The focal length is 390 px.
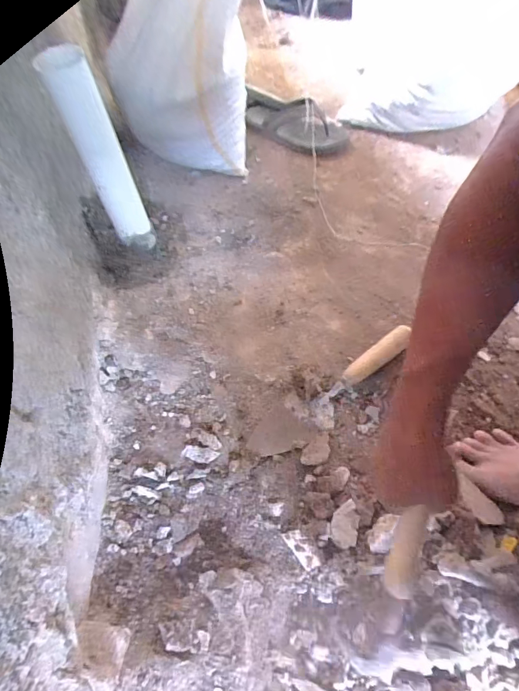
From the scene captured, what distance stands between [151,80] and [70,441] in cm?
70.5

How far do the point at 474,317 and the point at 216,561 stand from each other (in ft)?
1.352

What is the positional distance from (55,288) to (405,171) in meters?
0.725

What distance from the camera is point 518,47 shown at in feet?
2.841

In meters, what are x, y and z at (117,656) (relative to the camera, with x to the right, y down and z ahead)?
(-0.140, 0.306, 0.382)

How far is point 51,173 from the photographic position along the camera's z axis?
0.561 metres

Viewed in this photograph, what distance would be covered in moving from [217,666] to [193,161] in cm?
82.5

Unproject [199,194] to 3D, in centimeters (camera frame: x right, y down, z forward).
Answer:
(-12.6, -31.6, 81.5)

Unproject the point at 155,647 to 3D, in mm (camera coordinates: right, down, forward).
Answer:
(-107, 310, 399)

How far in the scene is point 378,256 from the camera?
724 mm

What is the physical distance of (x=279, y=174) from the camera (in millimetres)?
840

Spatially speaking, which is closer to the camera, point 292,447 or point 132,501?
point 132,501

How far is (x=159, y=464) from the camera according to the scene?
546 mm

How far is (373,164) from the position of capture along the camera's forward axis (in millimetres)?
847

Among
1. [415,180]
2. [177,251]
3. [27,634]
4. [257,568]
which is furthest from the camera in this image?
[415,180]

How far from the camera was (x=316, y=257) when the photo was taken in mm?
735

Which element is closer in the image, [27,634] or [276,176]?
[27,634]

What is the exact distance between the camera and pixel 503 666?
430 millimetres

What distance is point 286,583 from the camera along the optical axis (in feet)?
1.580

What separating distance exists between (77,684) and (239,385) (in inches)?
14.89

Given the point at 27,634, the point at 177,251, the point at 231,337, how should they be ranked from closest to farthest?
1. the point at 27,634
2. the point at 231,337
3. the point at 177,251

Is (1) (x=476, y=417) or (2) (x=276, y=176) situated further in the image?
(2) (x=276, y=176)

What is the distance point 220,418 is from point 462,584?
0.364 metres
